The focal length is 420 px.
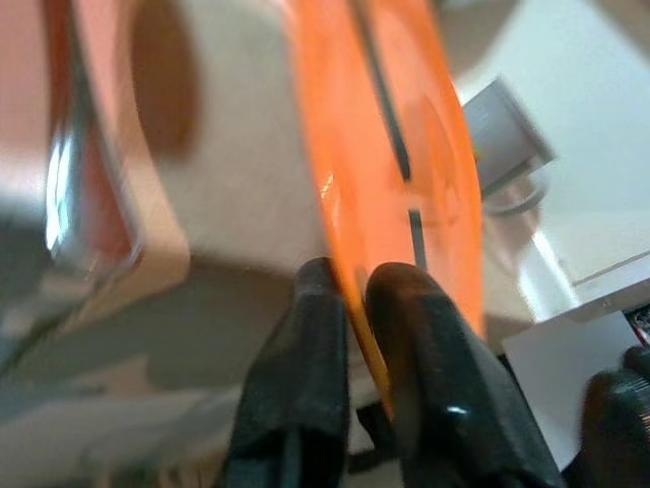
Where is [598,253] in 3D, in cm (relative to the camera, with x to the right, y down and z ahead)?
(23.8, 0.9, 36.2)

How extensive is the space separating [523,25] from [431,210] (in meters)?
0.387

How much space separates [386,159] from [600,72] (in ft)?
1.154

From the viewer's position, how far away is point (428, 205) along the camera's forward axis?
170 mm

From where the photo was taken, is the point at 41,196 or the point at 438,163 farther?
the point at 438,163

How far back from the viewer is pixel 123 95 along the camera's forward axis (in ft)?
0.411

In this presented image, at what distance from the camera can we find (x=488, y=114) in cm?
32.7

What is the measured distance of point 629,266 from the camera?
1.134ft

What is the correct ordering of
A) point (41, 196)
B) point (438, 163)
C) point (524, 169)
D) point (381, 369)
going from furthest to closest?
point (524, 169)
point (438, 163)
point (41, 196)
point (381, 369)

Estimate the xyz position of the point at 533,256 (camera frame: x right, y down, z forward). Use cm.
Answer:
(19.3, 1.3, 38.8)

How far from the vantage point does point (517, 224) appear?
1.314 ft

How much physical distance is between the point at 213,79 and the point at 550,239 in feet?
1.132

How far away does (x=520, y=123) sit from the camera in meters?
0.307

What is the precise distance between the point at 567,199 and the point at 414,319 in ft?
1.255

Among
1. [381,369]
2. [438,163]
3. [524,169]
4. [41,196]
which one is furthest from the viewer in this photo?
[524,169]

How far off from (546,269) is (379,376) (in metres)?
0.352

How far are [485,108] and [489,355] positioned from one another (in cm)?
31.0

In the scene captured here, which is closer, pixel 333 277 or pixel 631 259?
pixel 333 277

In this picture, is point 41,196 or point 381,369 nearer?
point 381,369

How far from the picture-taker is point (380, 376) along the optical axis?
0.277ft

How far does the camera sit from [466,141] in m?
0.217

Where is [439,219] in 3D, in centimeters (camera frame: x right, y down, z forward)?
(4.7, -1.0, 17.6)

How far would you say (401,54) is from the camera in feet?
0.592
